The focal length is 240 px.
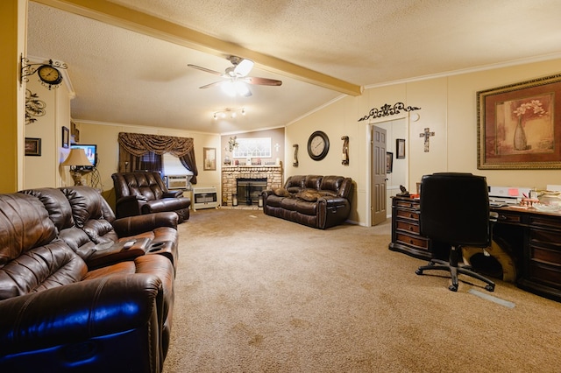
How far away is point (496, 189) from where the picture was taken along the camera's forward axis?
2.96 metres

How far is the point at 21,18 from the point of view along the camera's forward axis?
180cm

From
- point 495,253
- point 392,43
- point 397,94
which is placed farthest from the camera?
point 397,94

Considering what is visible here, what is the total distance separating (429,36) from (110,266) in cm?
376

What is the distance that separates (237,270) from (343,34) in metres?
2.84

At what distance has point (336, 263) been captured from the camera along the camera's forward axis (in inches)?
111

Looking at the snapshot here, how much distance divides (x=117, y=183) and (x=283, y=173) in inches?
160

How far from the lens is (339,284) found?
2.32 m

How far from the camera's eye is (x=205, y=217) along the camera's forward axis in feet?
19.3

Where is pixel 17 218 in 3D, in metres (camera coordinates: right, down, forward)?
(-1.41, 0.17, 1.30)

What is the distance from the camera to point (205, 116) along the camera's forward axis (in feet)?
19.5

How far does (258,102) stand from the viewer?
5031 millimetres

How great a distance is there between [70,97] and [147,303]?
4.88 meters

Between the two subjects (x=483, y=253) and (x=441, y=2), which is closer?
(x=441, y=2)

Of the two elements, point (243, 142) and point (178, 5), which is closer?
point (178, 5)

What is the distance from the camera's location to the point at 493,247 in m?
2.41

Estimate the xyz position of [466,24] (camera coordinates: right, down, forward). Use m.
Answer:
(1.86, -1.62, 2.43)

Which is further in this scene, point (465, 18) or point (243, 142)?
point (243, 142)

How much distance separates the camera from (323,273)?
8.41 feet

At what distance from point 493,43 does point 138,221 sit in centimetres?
443

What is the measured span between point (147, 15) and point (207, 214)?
4.70m

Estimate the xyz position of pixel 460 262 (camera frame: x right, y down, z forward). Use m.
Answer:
(2.21, 0.93, 2.99)

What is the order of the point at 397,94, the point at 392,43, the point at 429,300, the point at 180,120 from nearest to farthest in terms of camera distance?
the point at 429,300
the point at 392,43
the point at 397,94
the point at 180,120
